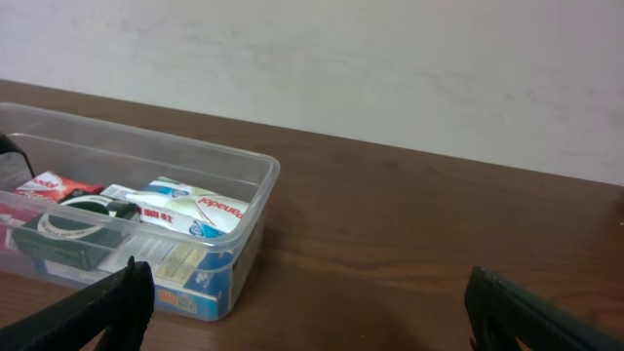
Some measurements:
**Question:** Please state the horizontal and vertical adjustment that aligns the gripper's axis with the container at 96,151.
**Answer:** It's 24 cm left and 5 cm down in the gripper's frame.

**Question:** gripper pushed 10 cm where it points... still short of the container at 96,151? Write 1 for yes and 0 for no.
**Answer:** 1

